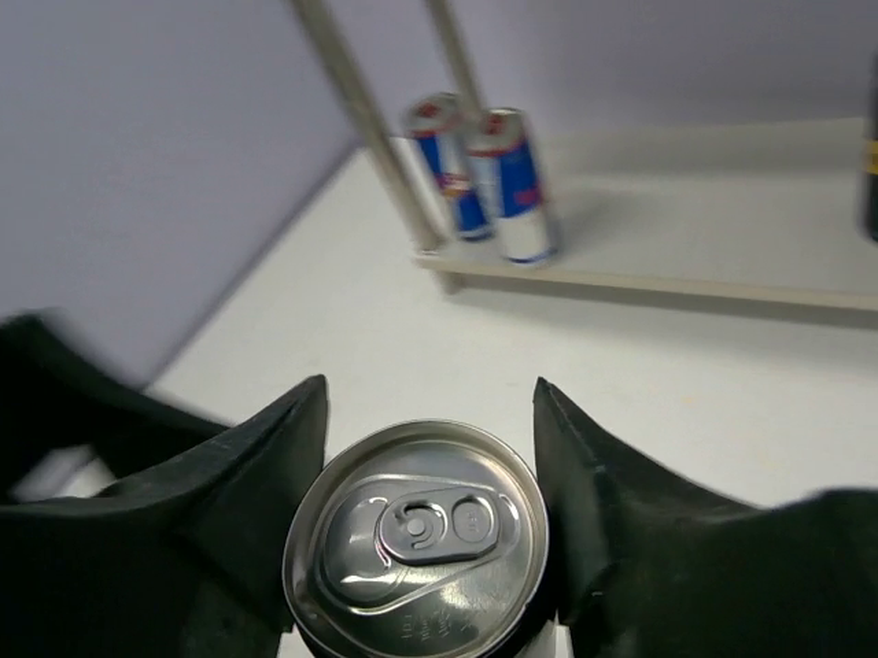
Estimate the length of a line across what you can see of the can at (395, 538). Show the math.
True span ≈ 4.7 cm
Opposite edges: (288, 538), (548, 538)
Apparent span = 548 − 288 = 260 px
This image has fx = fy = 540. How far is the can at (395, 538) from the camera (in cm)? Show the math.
Distance = focal length × true span ÷ apparent span = 540 × 4.7 ÷ 260 = 9.8 cm
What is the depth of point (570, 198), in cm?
53.7
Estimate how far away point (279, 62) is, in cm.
74.0
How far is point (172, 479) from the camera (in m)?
0.079
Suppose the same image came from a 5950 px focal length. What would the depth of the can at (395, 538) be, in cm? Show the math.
Distance = focal length × true span ÷ apparent span = 5950 × 4.7 ÷ 260 = 107.6 cm
